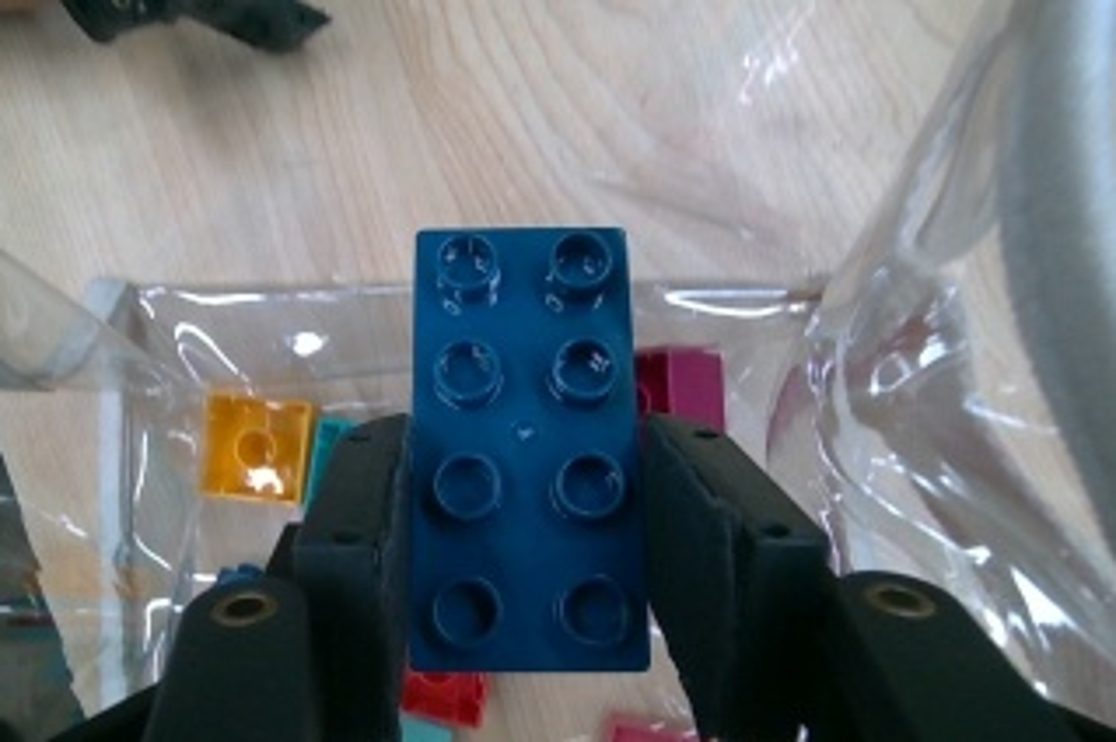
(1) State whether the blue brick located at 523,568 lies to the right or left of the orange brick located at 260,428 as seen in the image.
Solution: right
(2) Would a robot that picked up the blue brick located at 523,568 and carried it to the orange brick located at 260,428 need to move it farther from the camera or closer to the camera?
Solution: farther
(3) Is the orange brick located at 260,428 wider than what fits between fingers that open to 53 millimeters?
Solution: No.
